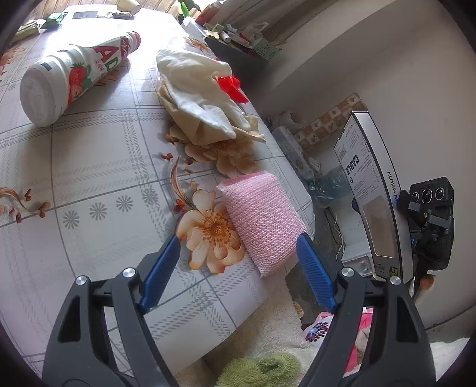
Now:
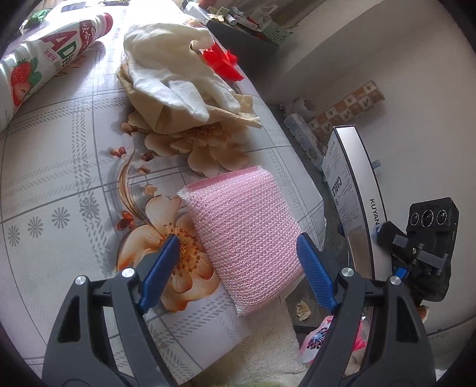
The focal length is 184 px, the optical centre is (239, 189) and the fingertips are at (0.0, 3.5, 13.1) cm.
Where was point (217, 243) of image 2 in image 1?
[244, 221]
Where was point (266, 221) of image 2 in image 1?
[276, 206]
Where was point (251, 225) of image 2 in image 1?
[267, 208]
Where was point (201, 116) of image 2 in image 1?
[232, 134]
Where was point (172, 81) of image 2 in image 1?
[205, 105]
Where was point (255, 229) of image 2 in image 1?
[269, 211]
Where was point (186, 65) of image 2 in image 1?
[212, 92]
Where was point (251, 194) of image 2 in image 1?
[265, 188]
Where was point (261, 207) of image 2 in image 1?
[272, 197]
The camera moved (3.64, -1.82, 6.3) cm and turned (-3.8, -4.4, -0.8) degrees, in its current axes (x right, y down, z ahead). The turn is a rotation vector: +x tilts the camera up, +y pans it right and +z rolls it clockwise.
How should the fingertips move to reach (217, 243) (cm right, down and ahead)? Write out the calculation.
Match in image 1: (244, 221)
Lens distortion: small
Corrected for the turn = (244, 221) rotated by (3.8, 4.4, 0.8) degrees = (258, 209)
Disparity in x = 258 − 217 = 41 px
Pixels from centre = 258 − 239 = 19 px
Depth = (focal length × move right − pixels from centre × move ahead) / disparity = (184 × 3.64 − 19 × 6.3) / 41 = (669.76 − 119.7) / 41 = 550.06 / 41 = 13.4 cm
Right of the camera ≈ -1.7 cm
Down from the camera ≈ 4.1 cm
Offset = (right, down, depth) − fingertips = (-1.7, 4.1, 13.4) − (0.0, 3.5, 13.1) = (-1.7, 0.6, 0.3) cm
Between the fingers? yes
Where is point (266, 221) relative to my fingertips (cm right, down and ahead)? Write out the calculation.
Match in image 1: (276, 206)
Lens distortion: small
Corrected for the turn = (276, 206) rotated by (3.8, 4.4, 0.8) degrees = (291, 195)
Disparity in y = 195 − 221 = -26 px
Pixels from centre = 195 − 189 = 6 px
Depth = (focal length × move down − pixels from centre × move ahead) / disparity = (184 × (-1.82) − 6 × 6.3) / (-26) = (-334.88 − 37.8) / (-26) = -372.68 / (-26) = 14.3 cm
Right of the camera = (x − centre x) × depth / focal length = (266 − 239) × 14.3 / 184 = 2.1 cm
Down from the camera = (y − centre y) × depth / focal length = (221 − 189) × 14.3 / 184 = 2.5 cm
Offset = (right, down, depth) − fingertips = (2.1, 2.5, 14.3) − (0.0, 3.5, 13.1) = (2.1, -1.0, 1.2) cm
Between the fingers? maybe
